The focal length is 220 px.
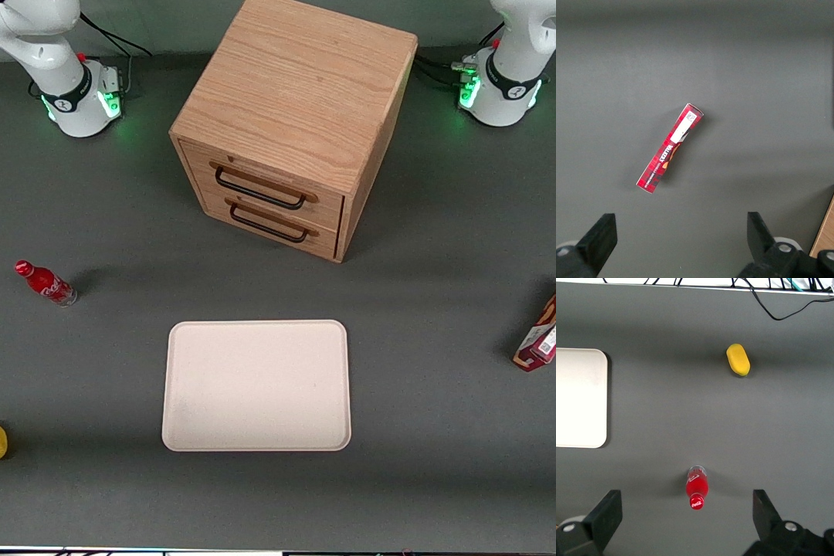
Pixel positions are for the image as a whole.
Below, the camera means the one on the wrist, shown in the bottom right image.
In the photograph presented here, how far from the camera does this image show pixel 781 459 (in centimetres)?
61.9

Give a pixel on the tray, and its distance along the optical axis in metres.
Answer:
(557, 396), 0.611 metres

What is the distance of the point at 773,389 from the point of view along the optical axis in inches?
23.98

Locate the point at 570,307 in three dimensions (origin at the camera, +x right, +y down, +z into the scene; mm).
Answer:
(-335, -293, 599)

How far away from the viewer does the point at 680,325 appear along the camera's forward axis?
60.1 cm

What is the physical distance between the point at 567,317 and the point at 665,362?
0.289 meters

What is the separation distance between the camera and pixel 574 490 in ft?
2.052

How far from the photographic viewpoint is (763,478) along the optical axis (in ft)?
2.040

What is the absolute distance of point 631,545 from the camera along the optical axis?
0.633 m

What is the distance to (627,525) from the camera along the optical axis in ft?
2.068

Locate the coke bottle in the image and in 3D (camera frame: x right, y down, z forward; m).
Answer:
[697, 487], at (0.006, 0.153, 0.480)

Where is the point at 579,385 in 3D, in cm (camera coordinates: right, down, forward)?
(-31.4, -8.4, 60.9)

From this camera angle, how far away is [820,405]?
611 mm

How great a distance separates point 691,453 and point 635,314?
1.334ft

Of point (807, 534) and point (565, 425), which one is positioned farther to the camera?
point (565, 425)

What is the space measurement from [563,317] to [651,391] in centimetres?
30.7

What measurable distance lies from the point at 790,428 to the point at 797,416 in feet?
0.123

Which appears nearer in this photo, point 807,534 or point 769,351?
point 807,534
